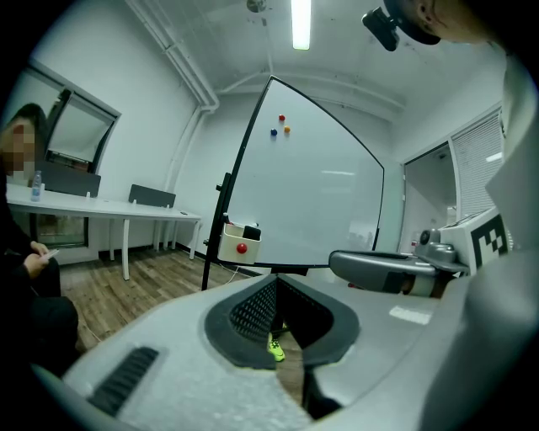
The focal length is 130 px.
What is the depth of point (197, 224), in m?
2.006
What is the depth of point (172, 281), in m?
1.198
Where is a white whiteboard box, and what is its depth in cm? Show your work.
Location: (237, 258)
Endpoints: (221, 241), (258, 249)
Size in pixels = √((258 - 221)² + (249 - 241)²) = 38 px
Physical size ≈ 11.4 cm
Depth = focal length · physical size / size in pixels = 130 · 11.4 / 38 = 39.0 cm
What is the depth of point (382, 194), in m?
0.923
